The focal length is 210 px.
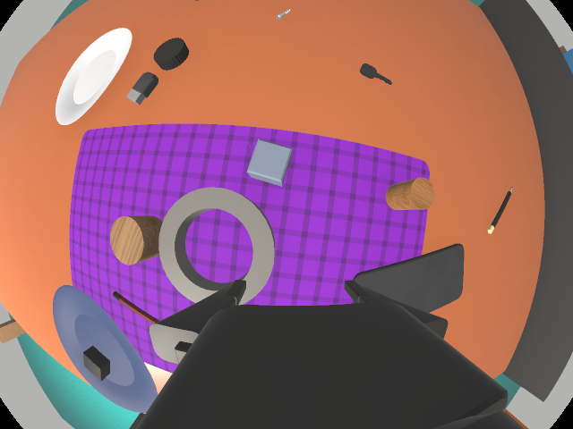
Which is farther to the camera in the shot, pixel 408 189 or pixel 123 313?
pixel 123 313

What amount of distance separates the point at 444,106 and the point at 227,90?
28.6cm

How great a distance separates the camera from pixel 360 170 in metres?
0.204

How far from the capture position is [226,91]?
0.668ft

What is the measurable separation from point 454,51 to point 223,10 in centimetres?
39.7

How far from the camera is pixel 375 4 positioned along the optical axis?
0.207 meters

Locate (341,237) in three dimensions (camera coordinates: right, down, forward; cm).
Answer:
(5.5, 2.3, 20.4)

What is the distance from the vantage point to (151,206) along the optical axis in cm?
20.0

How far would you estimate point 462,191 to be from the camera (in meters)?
0.210

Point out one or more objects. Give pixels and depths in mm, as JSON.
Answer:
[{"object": "pencil", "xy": [134, 307], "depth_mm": 193}, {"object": "phone", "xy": [420, 279], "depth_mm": 198}, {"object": "key", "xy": [372, 73], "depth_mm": 204}, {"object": "cylinder", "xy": [410, 195], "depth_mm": 158}, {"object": "block", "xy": [269, 162], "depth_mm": 172}, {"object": "plug", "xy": [143, 88], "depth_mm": 184}]

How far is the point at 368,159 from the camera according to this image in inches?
8.05

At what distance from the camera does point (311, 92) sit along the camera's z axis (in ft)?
0.674

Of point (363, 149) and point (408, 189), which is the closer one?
point (408, 189)

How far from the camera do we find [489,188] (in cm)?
21.1

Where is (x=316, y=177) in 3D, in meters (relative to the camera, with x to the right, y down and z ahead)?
(0.029, -0.036, 0.203)

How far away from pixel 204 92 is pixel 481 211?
396mm

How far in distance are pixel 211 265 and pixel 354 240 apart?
14.6cm
